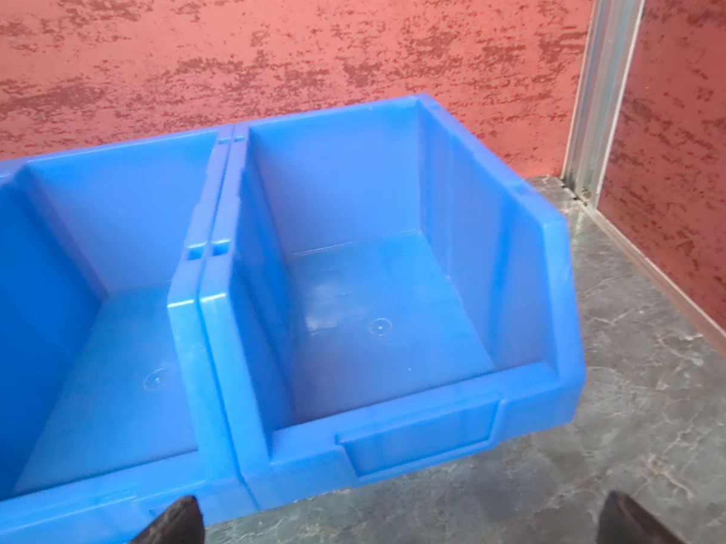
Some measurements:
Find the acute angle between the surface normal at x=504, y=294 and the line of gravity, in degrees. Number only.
89

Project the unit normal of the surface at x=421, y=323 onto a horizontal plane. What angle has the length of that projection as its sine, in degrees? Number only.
0

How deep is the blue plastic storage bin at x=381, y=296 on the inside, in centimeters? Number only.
11.0

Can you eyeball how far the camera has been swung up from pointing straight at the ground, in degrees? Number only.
54

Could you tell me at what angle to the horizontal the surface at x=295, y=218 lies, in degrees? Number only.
89

